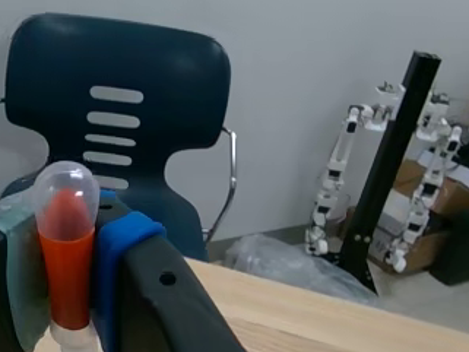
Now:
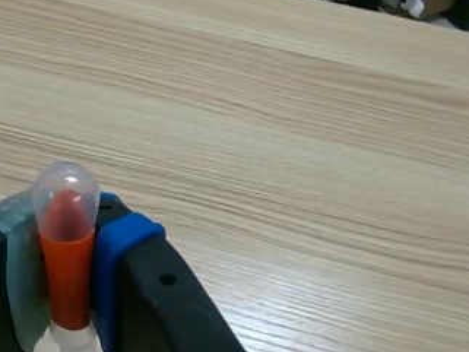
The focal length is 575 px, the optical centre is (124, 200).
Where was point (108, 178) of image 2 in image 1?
out of view
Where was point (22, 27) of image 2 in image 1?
hidden
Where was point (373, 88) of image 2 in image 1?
out of view
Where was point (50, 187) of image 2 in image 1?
moved
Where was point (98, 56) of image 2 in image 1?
hidden
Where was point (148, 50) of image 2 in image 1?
hidden
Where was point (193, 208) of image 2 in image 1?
out of view
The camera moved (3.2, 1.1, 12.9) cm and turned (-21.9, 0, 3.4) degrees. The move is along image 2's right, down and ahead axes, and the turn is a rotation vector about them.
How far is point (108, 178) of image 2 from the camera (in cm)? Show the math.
Match in image 1: out of view, so can't triangulate
Depth ≈ 29.6 cm
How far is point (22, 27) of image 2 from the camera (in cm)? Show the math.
Match in image 1: hidden, so can't triangulate
Depth ≈ 37.0 cm
